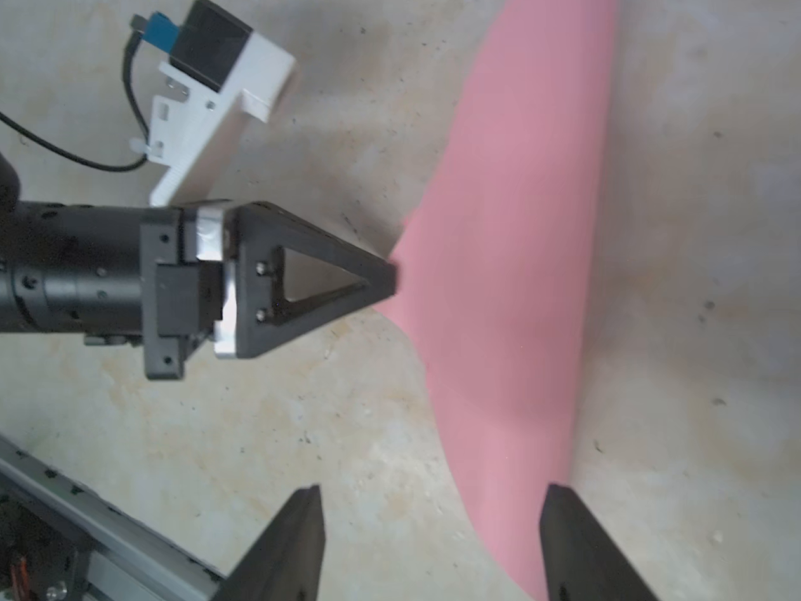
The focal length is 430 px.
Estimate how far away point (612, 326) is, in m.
0.194
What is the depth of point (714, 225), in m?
0.182
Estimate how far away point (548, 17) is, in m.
0.215
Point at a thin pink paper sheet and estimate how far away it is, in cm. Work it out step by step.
Position in the image: (492, 255)
Endpoints: (399, 242), (590, 262)
Apparent size = √((590 - 399)² + (262 - 242)²) = 192 px
Physical size ≈ 10.1 cm
Depth = focal length × physical size / apparent size = 430 × 10.1 / 192 = 22.6 cm
